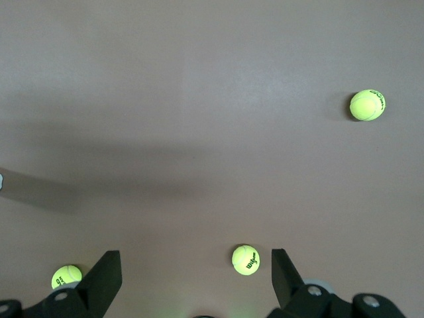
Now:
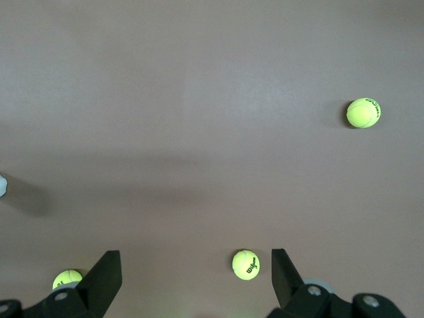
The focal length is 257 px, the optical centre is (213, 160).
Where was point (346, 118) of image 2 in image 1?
[349, 110]
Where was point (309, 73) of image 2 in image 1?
[311, 63]
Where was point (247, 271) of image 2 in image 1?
[247, 266]
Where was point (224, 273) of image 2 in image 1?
[224, 268]
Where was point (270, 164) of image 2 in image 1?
[271, 158]
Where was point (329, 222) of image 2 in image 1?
[331, 217]
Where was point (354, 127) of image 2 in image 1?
[357, 120]
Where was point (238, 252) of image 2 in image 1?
[238, 247]
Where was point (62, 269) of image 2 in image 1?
[61, 265]
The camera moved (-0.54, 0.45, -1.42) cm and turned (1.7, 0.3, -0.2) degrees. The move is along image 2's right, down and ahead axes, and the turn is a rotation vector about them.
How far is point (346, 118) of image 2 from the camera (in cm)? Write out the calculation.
In image 1: (349, 110)
Lens distortion: small
Without the rotation = (349, 110) rotated by (-1.7, -0.3, 0.2) degrees = (347, 118)
Parallax in x = 347 - 346 = 1 px, too small to triangulate
Depth by eye ≈ 61.0 cm
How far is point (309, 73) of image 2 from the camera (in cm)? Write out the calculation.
In image 1: (311, 63)
Lens distortion: small
Without the rotation = (311, 63) rotated by (-1.7, -0.3, 0.2) degrees = (309, 72)
Parallax in y = 72 - 73 = -1 px, too small to triangulate
Depth by eye ≈ 59.5 cm
